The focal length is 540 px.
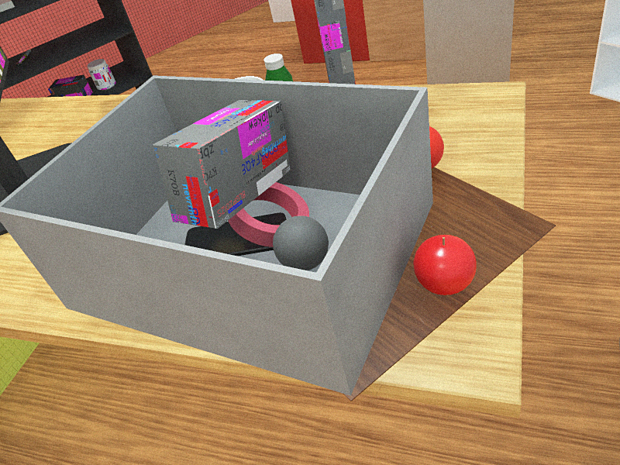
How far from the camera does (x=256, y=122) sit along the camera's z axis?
2.147ft

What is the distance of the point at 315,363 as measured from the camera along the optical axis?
1.706 feet

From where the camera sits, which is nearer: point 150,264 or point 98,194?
point 150,264

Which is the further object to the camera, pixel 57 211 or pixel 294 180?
pixel 294 180

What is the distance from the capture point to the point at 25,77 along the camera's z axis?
176.9 cm

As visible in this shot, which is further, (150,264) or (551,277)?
(551,277)

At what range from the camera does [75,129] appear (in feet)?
3.56

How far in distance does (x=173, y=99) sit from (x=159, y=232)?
194mm

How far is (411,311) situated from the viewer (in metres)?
0.60

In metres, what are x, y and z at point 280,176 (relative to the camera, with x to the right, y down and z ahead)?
(-0.039, -0.075, 0.722)

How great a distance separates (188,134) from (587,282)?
47.54 inches

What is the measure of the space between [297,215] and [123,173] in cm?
25.2

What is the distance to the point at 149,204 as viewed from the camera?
2.638ft

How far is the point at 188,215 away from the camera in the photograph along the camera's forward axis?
621mm

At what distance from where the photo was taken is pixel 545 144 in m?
1.88

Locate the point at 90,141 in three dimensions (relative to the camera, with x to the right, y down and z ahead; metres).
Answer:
(-0.279, -0.116, 0.689)

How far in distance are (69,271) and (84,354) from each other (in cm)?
106.6
